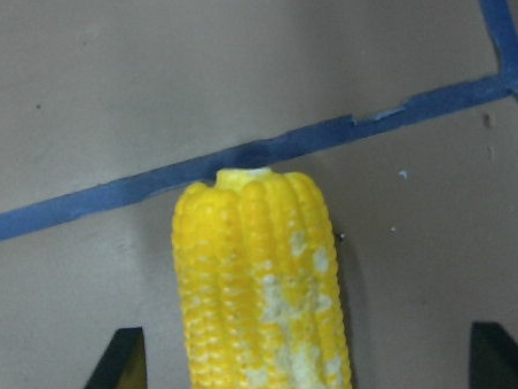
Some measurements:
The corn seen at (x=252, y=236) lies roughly 37 mm from the fingertips.
